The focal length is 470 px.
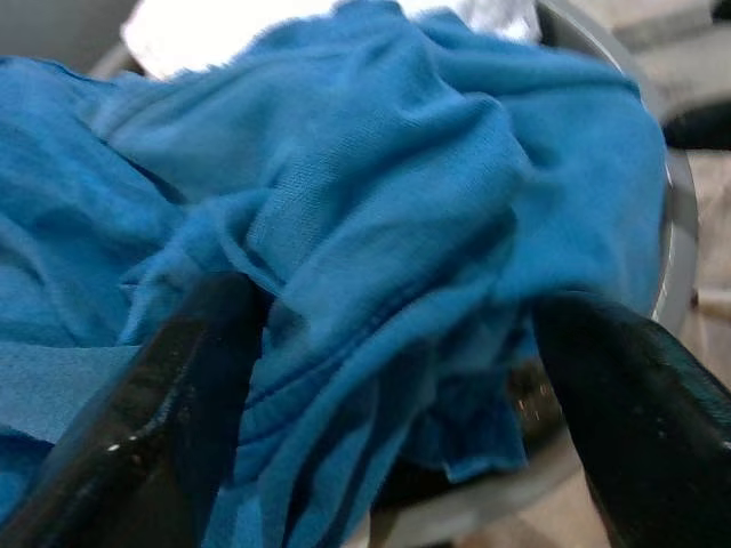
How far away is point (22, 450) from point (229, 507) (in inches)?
2.19

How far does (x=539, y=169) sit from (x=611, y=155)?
0.068ft

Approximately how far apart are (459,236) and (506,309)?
22 mm

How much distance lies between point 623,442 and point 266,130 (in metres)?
0.089

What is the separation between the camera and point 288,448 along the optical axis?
0.273ft

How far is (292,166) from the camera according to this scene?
3.47 inches

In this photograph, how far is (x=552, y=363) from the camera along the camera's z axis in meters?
0.093

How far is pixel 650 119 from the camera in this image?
117 millimetres

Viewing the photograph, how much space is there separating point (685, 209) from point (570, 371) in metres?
0.141

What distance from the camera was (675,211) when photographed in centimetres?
18.7

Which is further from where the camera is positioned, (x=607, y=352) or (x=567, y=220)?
(x=567, y=220)

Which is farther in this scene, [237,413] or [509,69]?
[509,69]

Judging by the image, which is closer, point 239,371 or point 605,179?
point 239,371

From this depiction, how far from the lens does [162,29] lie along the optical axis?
0.205 meters

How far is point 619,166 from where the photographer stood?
4.31 inches

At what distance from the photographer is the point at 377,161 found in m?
0.084

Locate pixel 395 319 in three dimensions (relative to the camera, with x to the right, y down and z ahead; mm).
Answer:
(5, 8, 83)

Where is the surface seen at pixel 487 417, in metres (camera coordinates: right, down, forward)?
(0.036, 0.045, 0.144)

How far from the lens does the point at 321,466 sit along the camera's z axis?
0.278 ft

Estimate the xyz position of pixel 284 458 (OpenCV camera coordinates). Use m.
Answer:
(-0.015, 0.033, 0.083)

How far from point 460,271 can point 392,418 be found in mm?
32
